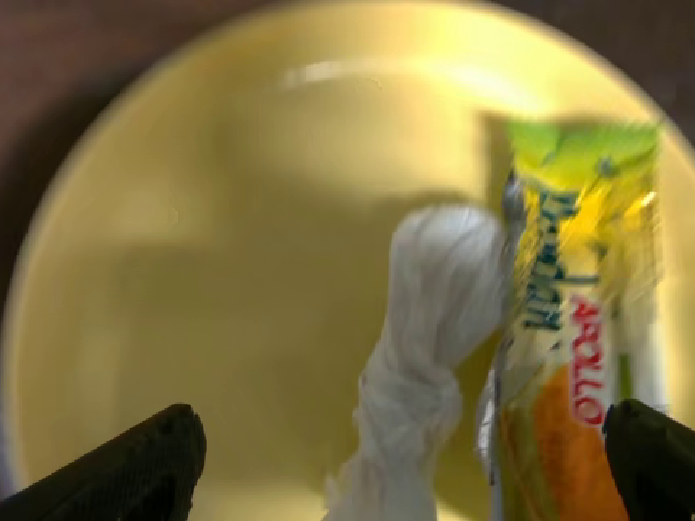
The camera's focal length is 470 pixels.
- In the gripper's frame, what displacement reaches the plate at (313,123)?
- 2.6 cm left, 4.7 cm up, 7.4 cm forward.
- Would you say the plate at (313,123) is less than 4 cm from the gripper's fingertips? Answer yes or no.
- No.
